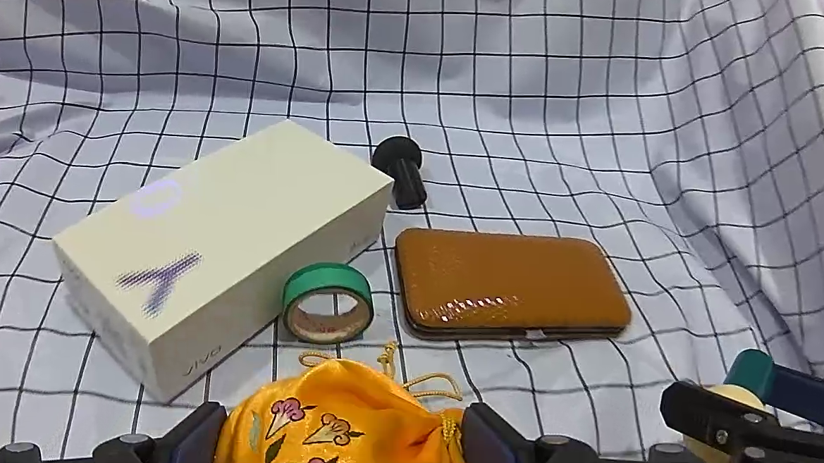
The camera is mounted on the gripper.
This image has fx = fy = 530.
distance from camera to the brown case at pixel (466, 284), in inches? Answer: 12.0 inches.
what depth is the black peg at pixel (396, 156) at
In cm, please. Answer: 37.6 centimeters.
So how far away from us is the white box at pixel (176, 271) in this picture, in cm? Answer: 23.6 centimeters.
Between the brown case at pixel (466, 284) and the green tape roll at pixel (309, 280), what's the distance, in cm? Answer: 9.9 centimeters.
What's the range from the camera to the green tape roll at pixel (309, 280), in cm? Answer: 25.9 centimeters.
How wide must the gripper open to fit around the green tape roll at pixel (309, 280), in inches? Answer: 1.8 inches.
